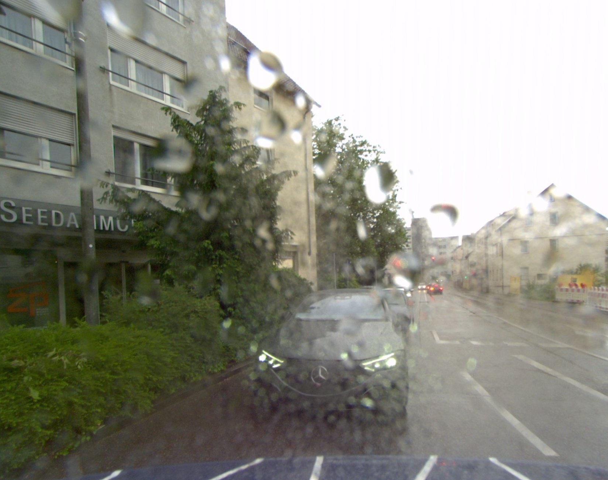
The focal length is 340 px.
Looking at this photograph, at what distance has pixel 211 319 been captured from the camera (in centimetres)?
572

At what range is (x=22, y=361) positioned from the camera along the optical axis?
3.49 m

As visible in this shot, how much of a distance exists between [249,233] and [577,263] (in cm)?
3994

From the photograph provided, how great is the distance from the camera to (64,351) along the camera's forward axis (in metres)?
3.70

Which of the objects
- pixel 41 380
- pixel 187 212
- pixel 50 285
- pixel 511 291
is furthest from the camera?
pixel 511 291

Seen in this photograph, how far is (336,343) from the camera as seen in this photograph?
13.3ft

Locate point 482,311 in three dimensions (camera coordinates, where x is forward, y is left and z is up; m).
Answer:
(18.63, -10.43, -4.13)

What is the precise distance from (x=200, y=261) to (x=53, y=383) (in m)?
3.59

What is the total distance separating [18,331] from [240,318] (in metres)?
7.18

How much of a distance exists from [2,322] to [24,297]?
82 cm

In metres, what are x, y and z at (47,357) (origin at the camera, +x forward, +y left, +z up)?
(3.54, 2.67, -1.25)

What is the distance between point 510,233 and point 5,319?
40946 millimetres

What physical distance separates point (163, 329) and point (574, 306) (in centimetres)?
2335

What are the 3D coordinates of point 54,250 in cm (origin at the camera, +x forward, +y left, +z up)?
(1006, 707, -35)

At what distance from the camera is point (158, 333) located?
5.13 metres

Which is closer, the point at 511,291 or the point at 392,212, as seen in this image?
the point at 392,212

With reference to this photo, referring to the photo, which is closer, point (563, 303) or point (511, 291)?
point (563, 303)

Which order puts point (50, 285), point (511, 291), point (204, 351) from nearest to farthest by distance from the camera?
point (204, 351) < point (50, 285) < point (511, 291)

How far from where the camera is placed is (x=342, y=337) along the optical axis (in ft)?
13.8

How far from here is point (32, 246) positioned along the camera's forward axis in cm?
971

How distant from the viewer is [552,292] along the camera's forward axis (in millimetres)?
24035

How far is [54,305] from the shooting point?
10.3 m

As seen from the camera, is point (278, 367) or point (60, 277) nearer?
point (278, 367)
